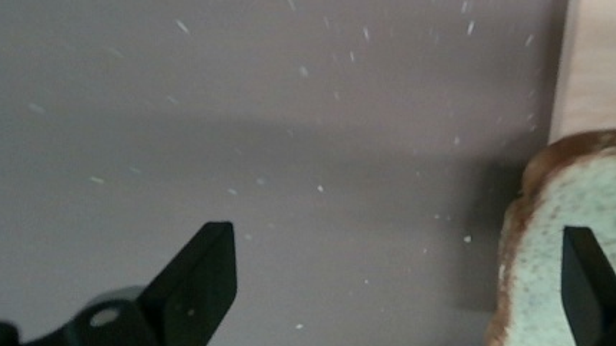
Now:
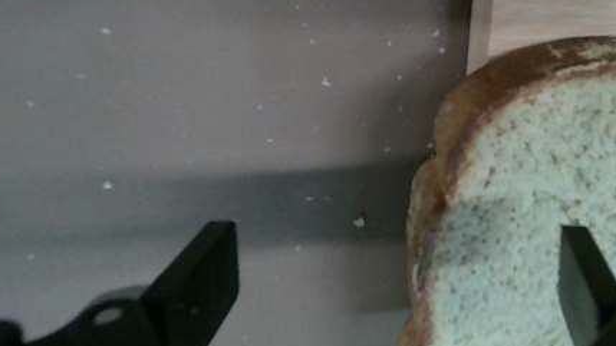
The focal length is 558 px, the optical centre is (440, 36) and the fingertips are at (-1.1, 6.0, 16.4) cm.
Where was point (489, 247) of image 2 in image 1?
[553, 262]
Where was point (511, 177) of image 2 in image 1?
[570, 215]
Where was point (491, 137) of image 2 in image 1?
[557, 186]
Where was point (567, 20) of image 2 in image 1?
out of view
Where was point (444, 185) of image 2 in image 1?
[525, 214]
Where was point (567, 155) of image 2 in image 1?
[609, 206]
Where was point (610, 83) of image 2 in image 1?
out of view
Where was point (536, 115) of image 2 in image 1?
[587, 176]
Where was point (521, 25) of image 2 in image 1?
[585, 117]
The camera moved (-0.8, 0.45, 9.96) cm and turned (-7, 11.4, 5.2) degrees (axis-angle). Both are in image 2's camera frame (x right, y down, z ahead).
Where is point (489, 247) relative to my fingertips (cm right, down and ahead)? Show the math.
In image 1: (553, 262)
Lens distortion: small
Without the rotation = (553, 262) rotated by (7, -11.4, -5.2) degrees = (454, 176)
Disparity in y = 176 - 247 = -71 px
Pixels from centre = 176 - 36 = 140 px
Depth = (focal length * move down - pixels from centre * move ahead) / disparity = (558 * 0.45 - 140 * 9.96) / (-71) = (251.1 - 1394.4) / (-71) = -1143.3 / (-71) = 16.1 cm
Right of the camera = (x - centre x) * depth / focal length = (489 - 440) * 16.1 / 558 = 1.4 cm
Down from the camera = (y - centre y) * depth / focal length = (247 - 36) * 16.1 / 558 = 6.1 cm
Offset = (right, down, depth) - fingertips = (1.4, 6.1, 16.1) - (-1.1, 6.0, 16.4) = (2.5, 0.1, -0.3) cm
If I closed now, would that point be between the fingertips? maybe
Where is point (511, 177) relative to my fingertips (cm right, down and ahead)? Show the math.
In image 1: (570, 215)
Lens distortion: small
Without the rotation = (570, 215) rotated by (7, -11.4, -5.2) degrees = (466, 132)
Disparity in x = 466 - 511 = -45 px
Pixels from centre = 466 - 440 = 26 px
Depth = (focal length * move right - pixels from centre * move ahead) / disparity = (558 * (-0.8) - 26 * 9.96) / (-45) = (-446.4 - 258.96) / (-45) = -705.36 / (-45) = 15.7 cm
Right of the camera = (x - centre x) * depth / focal length = (511 - 440) * 15.7 / 558 = 2.0 cm
Down from the camera = (y - centre y) * depth / focal length = (177 - 36) * 15.7 / 558 = 4.0 cm
Offset = (right, down, depth) - fingertips = (2.0, 4.0, 15.7) - (-1.1, 6.0, 16.4) = (3.1, -2.0, -0.7) cm
If I closed now, would that point be between the fingertips? no
